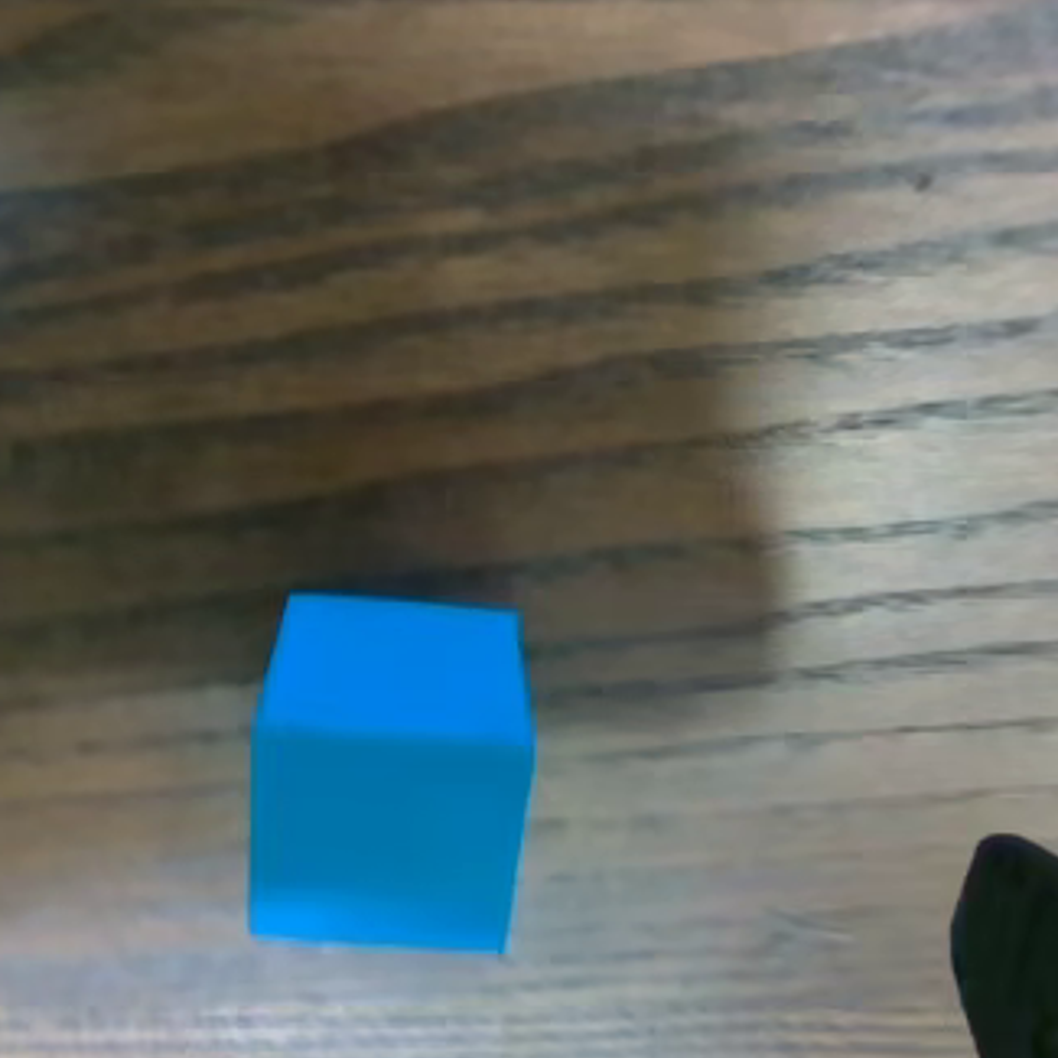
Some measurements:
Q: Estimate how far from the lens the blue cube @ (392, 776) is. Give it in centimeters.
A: 10 centimeters.
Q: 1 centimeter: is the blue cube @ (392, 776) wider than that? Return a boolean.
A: True
